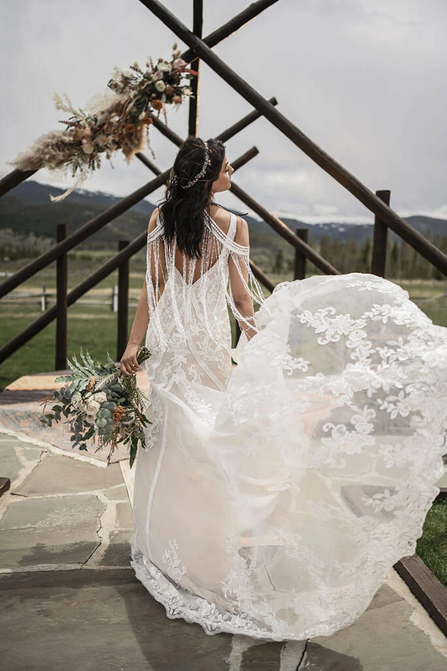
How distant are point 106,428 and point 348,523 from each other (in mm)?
1145

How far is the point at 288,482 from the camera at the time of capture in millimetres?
2629

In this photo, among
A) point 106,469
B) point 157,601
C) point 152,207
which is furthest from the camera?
point 152,207

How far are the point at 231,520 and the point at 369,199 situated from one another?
3.42 metres

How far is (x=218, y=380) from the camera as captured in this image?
127 inches

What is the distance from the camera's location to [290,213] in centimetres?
4553

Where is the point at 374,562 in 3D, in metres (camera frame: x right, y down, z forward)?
(0.56, 0.85, 2.56)

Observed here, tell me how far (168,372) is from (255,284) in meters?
0.58

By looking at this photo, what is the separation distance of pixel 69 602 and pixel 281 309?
1583 millimetres

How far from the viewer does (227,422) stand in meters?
2.75

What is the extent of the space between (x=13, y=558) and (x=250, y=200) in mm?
5166

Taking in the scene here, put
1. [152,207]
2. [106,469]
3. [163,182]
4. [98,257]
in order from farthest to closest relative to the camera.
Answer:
[152,207]
[98,257]
[163,182]
[106,469]

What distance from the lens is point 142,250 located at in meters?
32.8

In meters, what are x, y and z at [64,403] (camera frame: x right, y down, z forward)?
(-0.74, 0.32, 3.20)

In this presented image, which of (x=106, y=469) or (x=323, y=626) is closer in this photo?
(x=323, y=626)

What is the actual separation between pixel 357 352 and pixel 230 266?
84 cm

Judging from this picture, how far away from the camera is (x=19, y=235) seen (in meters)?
30.6

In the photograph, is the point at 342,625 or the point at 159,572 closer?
the point at 342,625

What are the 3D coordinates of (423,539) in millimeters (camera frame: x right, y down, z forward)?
(1146, 1164, 3922)

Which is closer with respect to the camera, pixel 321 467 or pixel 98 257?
pixel 321 467

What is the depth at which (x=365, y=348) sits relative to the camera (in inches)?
103

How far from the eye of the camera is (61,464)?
16.1ft

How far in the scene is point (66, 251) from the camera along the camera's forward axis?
7.14 meters
